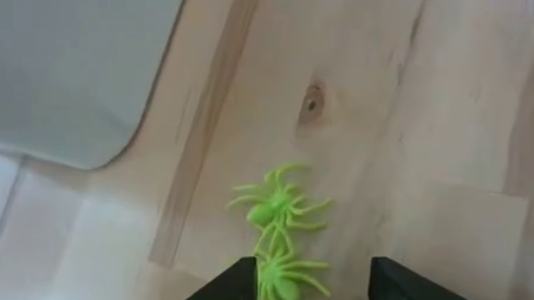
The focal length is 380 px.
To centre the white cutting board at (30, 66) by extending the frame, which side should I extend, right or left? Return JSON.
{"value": "left"}
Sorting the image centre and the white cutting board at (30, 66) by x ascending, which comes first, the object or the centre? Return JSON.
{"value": "the object"}
